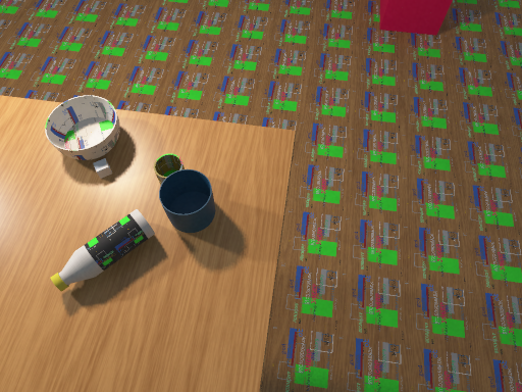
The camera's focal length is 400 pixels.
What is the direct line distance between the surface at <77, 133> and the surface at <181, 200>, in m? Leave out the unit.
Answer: 0.28
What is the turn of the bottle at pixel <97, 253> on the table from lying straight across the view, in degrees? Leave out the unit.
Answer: 41
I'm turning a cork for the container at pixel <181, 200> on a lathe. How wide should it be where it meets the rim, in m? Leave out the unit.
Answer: 0.09
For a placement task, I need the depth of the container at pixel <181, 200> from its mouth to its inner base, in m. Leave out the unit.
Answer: 0.08
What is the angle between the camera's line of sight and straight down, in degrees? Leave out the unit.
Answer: 29
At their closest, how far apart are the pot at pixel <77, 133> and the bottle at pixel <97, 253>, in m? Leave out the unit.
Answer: 0.16
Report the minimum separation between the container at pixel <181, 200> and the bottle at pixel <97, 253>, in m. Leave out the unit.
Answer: 0.03
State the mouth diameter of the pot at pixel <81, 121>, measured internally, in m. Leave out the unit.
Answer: 0.13
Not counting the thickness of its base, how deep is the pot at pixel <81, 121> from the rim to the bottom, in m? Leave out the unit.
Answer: 0.05
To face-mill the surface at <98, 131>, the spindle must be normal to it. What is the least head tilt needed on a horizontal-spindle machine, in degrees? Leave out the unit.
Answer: 90
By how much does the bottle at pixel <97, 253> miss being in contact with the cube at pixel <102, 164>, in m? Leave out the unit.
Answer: 0.12
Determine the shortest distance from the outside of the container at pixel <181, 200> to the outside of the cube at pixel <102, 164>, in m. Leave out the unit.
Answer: 0.14
